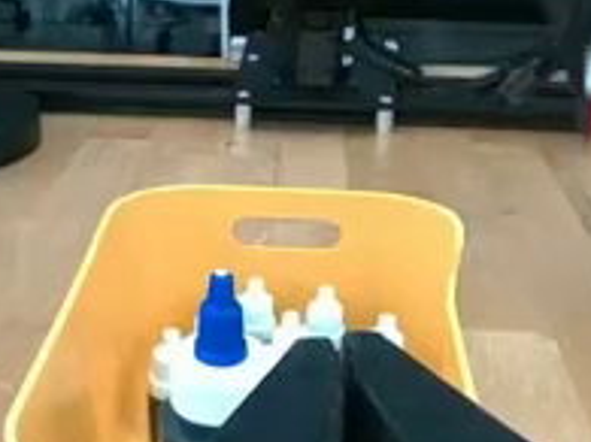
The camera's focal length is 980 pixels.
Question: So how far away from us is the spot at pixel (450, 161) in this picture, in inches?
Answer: 27.6

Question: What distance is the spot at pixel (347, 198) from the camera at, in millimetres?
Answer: 418

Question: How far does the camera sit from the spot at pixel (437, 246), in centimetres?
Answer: 41.1

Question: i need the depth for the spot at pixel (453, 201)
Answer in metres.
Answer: 0.635

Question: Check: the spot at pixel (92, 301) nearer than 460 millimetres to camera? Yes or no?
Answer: Yes.

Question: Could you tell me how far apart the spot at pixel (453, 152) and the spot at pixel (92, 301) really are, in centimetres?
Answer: 40.6

